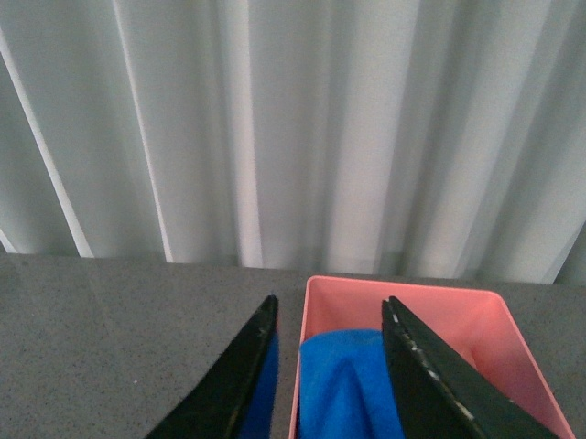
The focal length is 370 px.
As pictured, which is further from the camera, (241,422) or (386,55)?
(386,55)

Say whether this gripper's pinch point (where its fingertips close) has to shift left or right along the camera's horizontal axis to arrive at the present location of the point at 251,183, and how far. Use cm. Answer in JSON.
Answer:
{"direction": "left", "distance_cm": 7.1}

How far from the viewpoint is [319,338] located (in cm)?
36.2

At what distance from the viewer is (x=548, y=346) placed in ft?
1.652

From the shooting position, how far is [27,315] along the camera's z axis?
54.6 centimetres

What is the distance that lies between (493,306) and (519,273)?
0.219 metres

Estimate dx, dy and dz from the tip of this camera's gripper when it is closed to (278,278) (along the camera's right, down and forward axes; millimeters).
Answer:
(-32, 71, 524)

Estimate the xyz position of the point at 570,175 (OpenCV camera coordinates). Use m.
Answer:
(0.384, -0.067, 0.498)

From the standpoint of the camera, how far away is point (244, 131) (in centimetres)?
51.2

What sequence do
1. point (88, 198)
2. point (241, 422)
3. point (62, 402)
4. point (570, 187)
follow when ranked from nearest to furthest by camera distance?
point (241, 422) < point (62, 402) < point (570, 187) < point (88, 198)

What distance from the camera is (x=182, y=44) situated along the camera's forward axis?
1.565 feet

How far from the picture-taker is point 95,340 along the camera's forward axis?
19.97 inches

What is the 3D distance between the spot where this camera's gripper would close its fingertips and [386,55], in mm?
419

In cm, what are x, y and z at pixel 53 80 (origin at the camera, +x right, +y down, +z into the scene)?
(-32.6, -19.6, 49.2)

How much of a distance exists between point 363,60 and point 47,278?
0.608 m

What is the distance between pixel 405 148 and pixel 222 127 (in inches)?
10.77

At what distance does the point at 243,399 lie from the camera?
65 millimetres

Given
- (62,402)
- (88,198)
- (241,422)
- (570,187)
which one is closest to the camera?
(241,422)

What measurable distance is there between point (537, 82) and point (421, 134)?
0.152 m

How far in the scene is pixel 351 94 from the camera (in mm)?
480

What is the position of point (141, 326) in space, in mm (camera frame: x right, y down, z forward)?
(-220, 150, 528)

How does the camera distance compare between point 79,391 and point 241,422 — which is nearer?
point 241,422

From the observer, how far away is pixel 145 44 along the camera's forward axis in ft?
1.491

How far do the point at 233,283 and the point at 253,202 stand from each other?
0.144 metres

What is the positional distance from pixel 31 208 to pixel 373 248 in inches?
23.72

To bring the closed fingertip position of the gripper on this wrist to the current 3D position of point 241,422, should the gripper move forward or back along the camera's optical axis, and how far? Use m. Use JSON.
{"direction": "back", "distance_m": 0.039}
